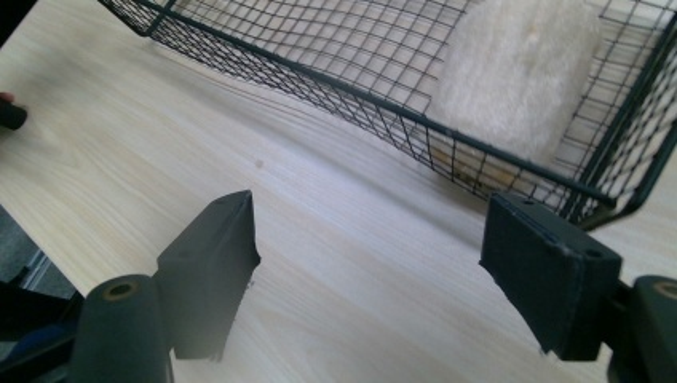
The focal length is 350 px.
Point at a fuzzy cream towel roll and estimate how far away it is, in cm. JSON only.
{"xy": [522, 42], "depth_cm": 14.6}
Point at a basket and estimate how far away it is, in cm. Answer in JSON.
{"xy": [348, 55], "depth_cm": 24.7}
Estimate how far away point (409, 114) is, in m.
0.13
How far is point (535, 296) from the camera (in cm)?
7.7
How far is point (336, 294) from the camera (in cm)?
20.0
